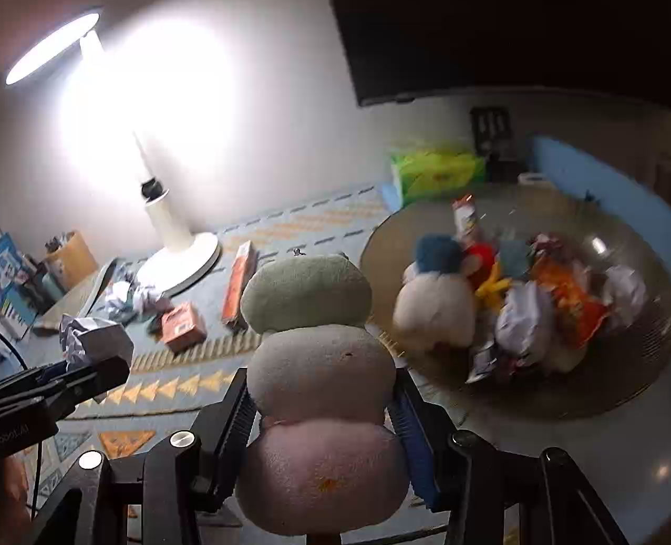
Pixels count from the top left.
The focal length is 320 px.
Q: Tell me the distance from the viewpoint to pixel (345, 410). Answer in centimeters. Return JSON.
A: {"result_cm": 9.3}
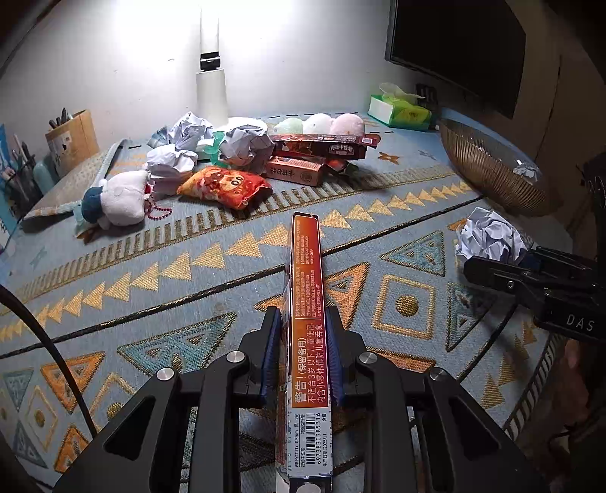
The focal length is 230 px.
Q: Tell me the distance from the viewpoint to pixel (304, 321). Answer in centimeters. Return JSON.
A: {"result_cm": 11.0}
